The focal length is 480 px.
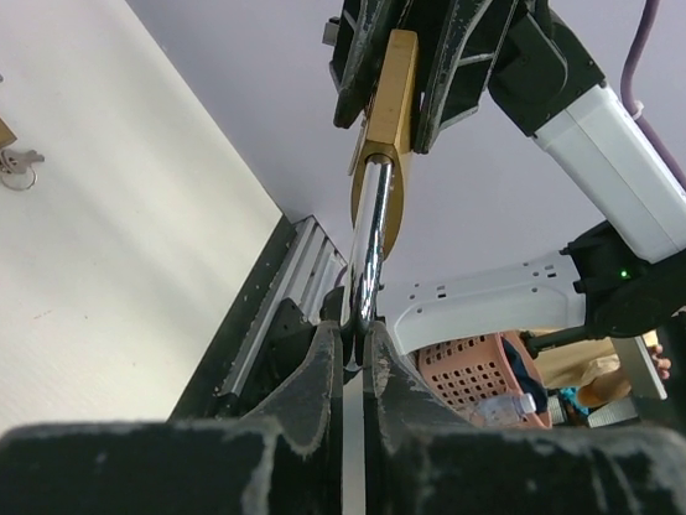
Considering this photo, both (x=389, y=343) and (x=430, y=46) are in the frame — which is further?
(x=430, y=46)

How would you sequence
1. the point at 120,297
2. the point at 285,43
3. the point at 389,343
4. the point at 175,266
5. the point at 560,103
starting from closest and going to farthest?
1. the point at 389,343
2. the point at 560,103
3. the point at 120,297
4. the point at 175,266
5. the point at 285,43

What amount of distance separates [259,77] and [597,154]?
502 millimetres

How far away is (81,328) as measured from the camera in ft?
1.23

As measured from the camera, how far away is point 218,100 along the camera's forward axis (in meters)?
0.72

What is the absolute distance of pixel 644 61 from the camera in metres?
0.60

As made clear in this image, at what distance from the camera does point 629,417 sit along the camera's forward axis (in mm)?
3694

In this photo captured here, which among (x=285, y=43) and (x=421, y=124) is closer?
(x=421, y=124)

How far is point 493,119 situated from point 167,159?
1.417ft

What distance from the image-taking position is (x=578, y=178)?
1.140 ft

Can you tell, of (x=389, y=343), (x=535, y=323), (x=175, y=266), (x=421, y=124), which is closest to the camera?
(x=389, y=343)

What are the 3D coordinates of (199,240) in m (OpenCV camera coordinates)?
(-0.156, -0.018, 0.536)

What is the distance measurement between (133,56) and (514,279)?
489mm

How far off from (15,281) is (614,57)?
0.69 metres

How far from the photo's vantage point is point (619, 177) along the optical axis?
0.34 meters

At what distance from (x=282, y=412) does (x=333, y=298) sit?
43.4cm

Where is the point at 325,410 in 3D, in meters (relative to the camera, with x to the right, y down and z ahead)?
(-0.003, 0.026, 0.081)

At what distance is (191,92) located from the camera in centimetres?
64.4

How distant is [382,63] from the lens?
0.528ft

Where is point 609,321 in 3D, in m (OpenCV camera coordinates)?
(0.240, 0.057, 0.421)

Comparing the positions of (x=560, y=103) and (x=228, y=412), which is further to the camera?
(x=228, y=412)

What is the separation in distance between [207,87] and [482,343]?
61.7cm

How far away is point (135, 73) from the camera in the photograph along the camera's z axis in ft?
1.82
